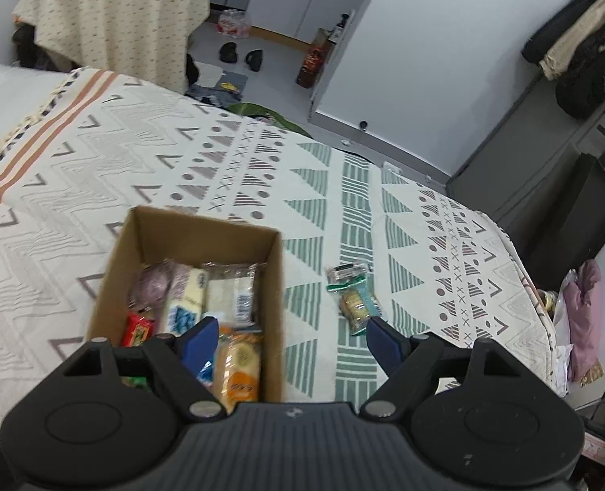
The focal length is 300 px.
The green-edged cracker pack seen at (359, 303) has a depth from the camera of 38 centimeters.
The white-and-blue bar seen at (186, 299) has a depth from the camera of 28 centimeters.
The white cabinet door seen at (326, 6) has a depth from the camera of 184 centimeters.
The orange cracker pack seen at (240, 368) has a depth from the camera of 23 centimeters.
